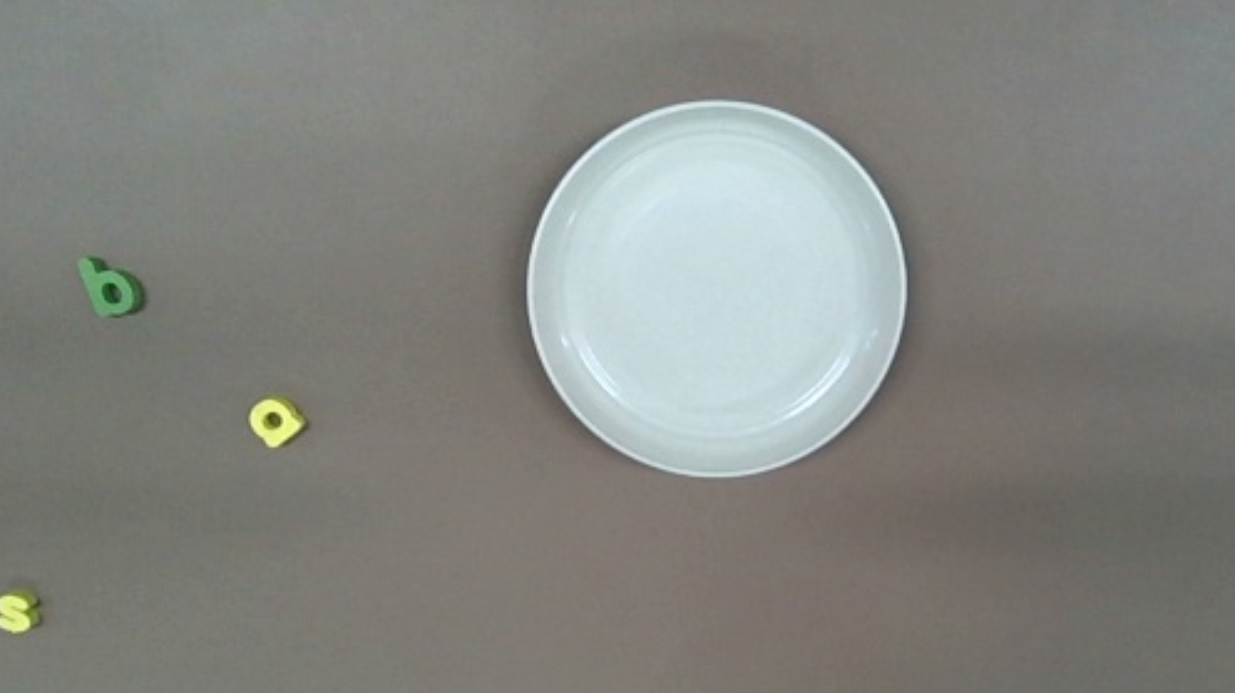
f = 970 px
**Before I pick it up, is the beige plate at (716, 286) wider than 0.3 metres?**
no

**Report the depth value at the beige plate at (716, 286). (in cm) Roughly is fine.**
52 centimetres

